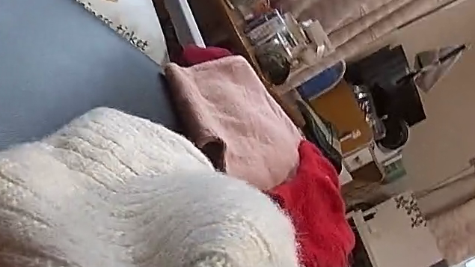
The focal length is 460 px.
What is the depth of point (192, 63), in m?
0.752
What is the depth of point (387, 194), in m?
2.944
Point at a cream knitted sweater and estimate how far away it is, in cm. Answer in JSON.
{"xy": [62, 236], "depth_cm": 13.3}
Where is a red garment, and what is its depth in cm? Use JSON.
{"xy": [311, 199], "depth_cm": 76.8}
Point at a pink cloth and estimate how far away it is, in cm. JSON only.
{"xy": [232, 118], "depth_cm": 69.8}
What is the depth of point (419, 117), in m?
2.561
